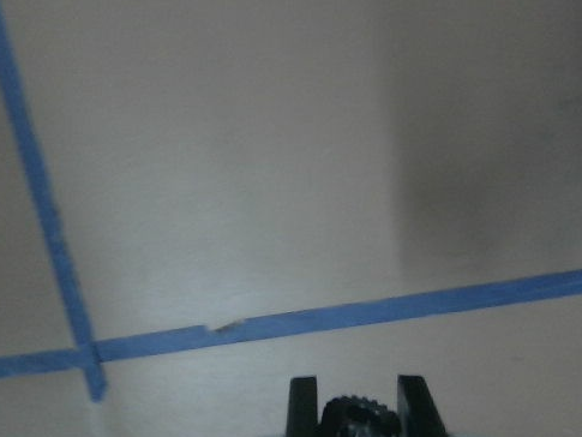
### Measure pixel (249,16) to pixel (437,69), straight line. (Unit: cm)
7.4 centimeters

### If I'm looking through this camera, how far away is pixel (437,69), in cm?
20.5 centimeters

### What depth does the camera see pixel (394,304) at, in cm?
22.5 centimeters

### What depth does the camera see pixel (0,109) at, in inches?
9.2 inches

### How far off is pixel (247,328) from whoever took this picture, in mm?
236 millimeters

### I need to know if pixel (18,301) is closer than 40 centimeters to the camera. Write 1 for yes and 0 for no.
1

